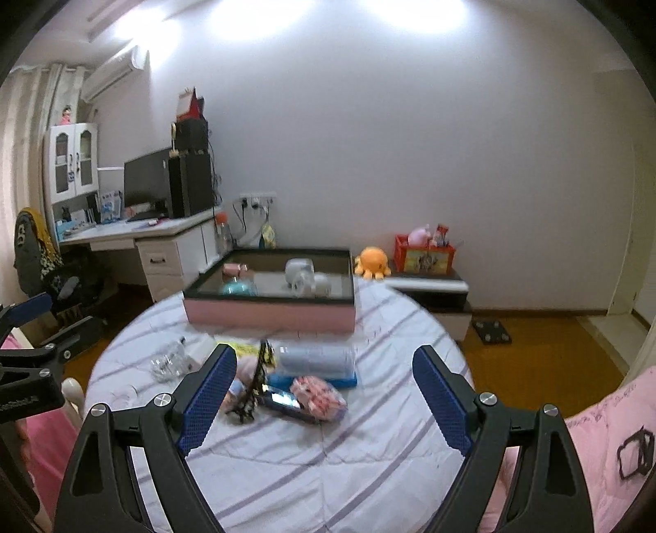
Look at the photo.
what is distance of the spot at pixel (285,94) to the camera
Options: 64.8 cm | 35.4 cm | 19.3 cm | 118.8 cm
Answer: 118.8 cm
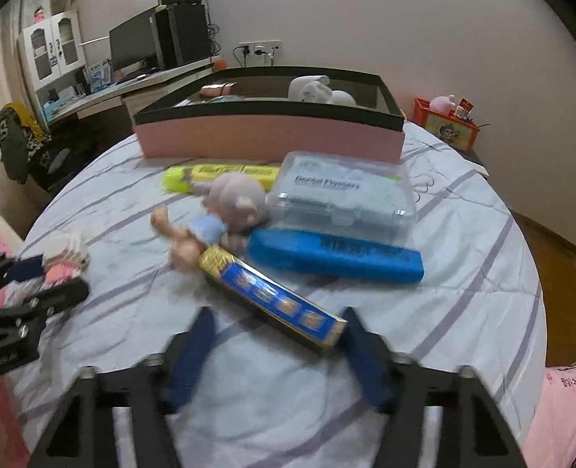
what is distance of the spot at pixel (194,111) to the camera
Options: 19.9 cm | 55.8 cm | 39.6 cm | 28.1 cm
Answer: 19.9 cm
